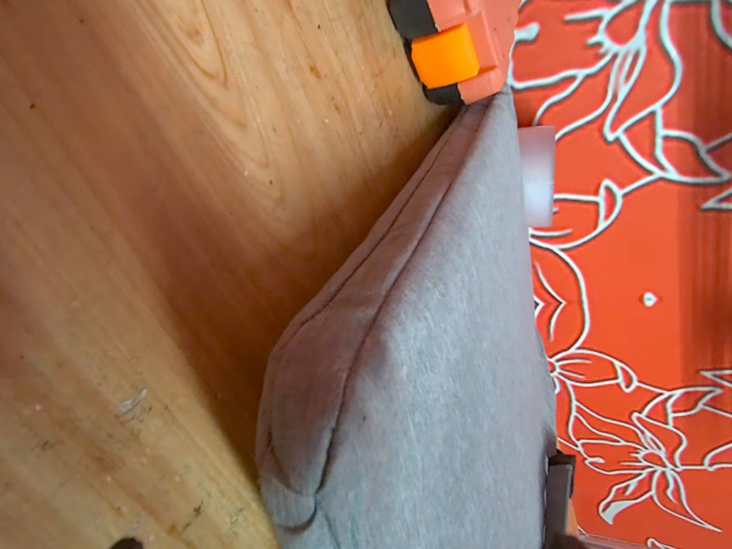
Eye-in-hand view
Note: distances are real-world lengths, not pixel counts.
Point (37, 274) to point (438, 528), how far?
0.161 metres
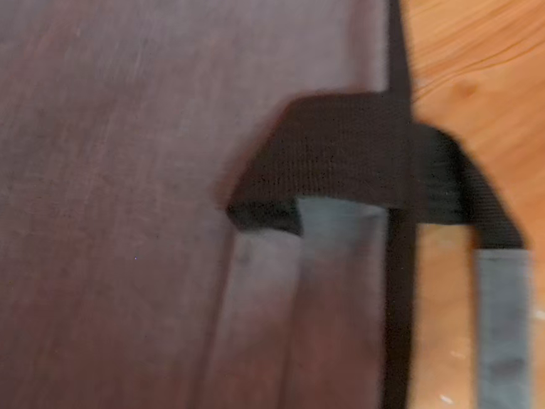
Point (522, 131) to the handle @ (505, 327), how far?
0.077 metres
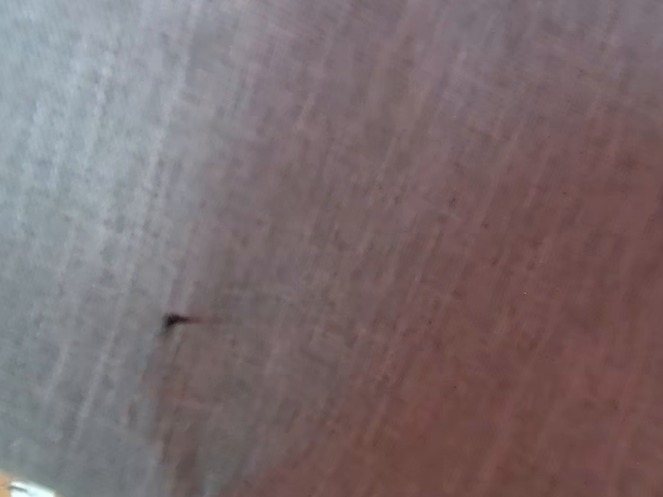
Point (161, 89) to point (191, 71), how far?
0.005 metres
